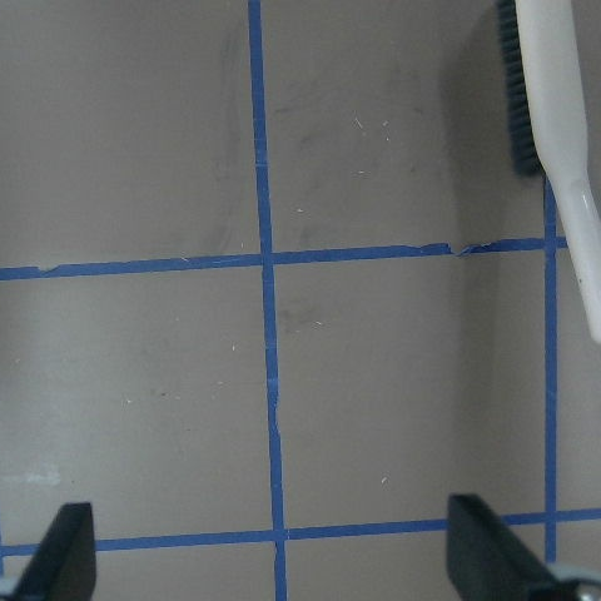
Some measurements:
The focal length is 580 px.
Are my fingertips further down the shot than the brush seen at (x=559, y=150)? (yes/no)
Yes.
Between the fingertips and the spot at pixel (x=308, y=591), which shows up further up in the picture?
In the picture, the fingertips appear further up.
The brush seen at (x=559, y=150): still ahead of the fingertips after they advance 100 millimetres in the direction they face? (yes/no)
Yes.
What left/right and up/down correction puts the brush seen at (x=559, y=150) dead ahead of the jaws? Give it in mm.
Needs 232 millimetres to the right and 141 millimetres up to point at the brush seen at (x=559, y=150).
